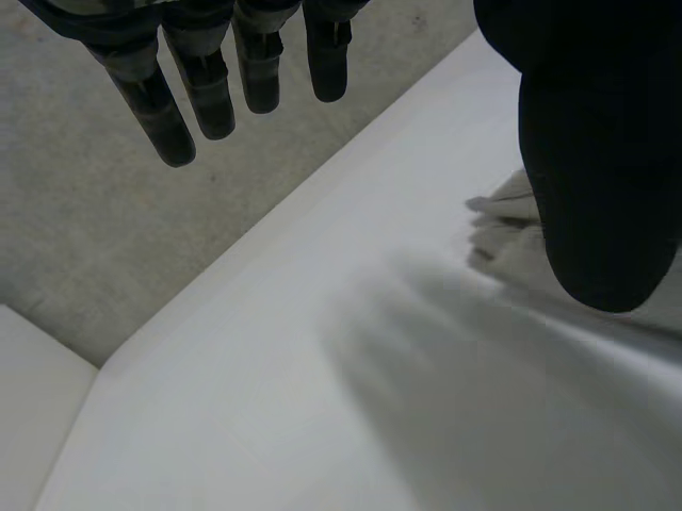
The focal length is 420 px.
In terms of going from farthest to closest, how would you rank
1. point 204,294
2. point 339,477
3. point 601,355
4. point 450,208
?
point 204,294 > point 450,208 > point 339,477 > point 601,355

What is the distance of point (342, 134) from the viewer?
701 mm

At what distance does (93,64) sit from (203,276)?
336mm

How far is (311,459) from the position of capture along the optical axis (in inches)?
8.41

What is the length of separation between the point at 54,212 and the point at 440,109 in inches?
22.31

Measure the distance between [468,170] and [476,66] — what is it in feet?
0.892

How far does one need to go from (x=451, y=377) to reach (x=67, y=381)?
0.623 meters

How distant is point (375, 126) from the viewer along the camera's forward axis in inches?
25.78

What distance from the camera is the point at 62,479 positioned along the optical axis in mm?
421

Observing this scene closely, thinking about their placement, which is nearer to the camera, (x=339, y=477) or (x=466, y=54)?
(x=339, y=477)

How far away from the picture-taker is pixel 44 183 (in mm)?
601

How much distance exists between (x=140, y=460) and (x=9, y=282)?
0.466 meters

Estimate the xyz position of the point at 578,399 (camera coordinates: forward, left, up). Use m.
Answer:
(0.151, -0.086, -0.051)

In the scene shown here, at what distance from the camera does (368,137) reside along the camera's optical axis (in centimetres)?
62.6

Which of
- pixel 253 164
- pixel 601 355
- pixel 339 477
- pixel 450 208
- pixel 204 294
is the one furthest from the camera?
pixel 253 164

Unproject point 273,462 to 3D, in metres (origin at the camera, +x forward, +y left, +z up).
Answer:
(0.230, 0.038, -0.113)

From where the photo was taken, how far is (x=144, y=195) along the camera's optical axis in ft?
2.110

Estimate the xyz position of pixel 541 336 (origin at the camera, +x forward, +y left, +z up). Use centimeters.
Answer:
(18.0, -8.6, -3.4)

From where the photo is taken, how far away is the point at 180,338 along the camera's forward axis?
0.500m

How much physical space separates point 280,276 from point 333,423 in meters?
0.227

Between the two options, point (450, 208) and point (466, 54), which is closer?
point (450, 208)

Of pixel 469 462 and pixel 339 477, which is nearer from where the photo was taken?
pixel 469 462

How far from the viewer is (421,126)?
497 mm
